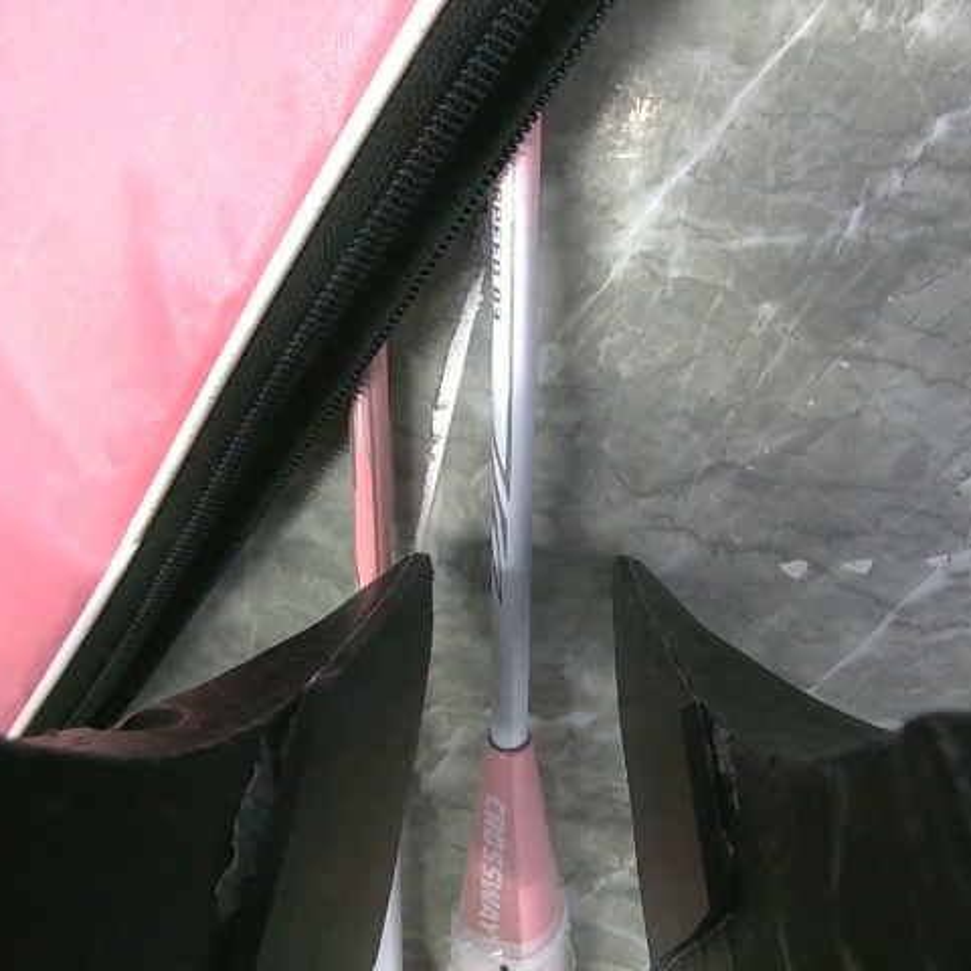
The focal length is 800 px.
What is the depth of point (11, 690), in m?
0.197
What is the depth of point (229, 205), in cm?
13.8
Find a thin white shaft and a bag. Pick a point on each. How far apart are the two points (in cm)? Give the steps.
Thin white shaft: at (516, 201), depth ≈ 12.3 cm
Bag: at (170, 213), depth ≈ 14.2 cm
Gap across the image ≈ 6.3 cm
Depth gap = 14.2 - 12.3 = 1.9 cm
Straight-line distance = √(gap across the image² + depth gap²) = √(6.3² + 1.9²) = 6.6 cm
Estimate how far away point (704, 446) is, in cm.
13.8
